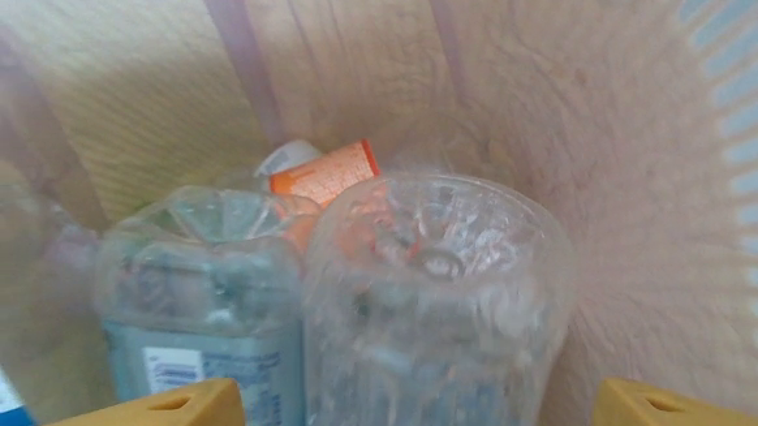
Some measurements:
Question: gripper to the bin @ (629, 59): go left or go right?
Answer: right

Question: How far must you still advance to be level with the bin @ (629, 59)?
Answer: 5.3 centimeters

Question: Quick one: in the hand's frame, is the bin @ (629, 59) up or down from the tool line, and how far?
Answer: up 5.2 centimeters

